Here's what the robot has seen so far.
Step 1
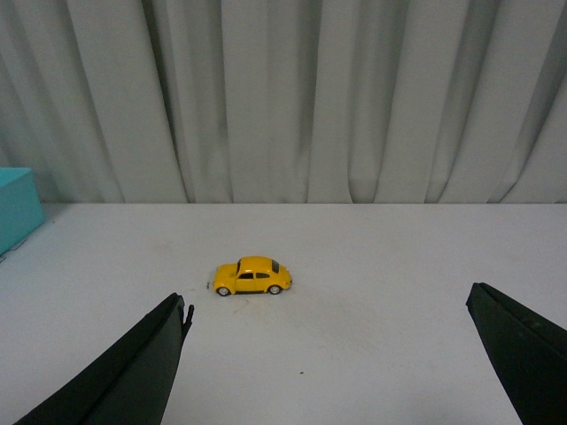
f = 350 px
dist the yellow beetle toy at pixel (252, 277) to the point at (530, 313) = 0.38 m
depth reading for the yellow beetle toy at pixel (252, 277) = 0.45 m
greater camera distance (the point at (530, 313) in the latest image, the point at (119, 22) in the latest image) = The point at (119, 22) in the latest image
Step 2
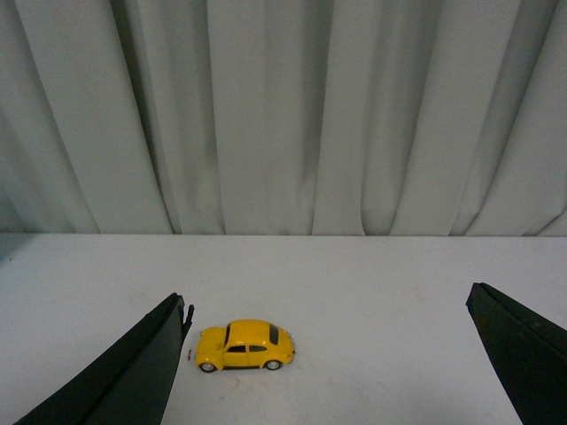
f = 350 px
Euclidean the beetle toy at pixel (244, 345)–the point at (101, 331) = 0.21 m
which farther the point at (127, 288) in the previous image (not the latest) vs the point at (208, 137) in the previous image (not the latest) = The point at (208, 137) in the previous image (not the latest)
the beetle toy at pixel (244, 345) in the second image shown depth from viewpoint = 0.33 m
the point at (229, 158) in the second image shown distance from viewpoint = 0.46 m
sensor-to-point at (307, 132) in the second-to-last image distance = 0.60 m
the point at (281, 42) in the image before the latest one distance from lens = 0.52 m
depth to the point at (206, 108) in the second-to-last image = 0.58 m
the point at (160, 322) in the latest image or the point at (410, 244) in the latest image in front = The point at (160, 322) in the latest image
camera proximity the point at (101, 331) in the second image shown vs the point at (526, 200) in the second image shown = The point at (101, 331) in the second image shown
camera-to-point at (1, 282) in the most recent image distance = 0.50 m
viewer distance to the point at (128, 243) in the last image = 0.57 m
